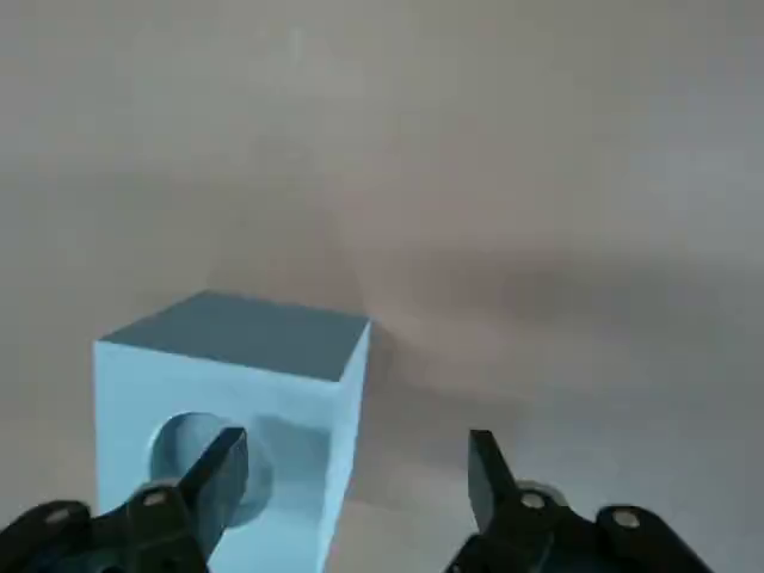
**Is the gripper pointing at the grey block near (228, 418) tightly enough, meaning within 2 centimetres? (yes/no)**
No

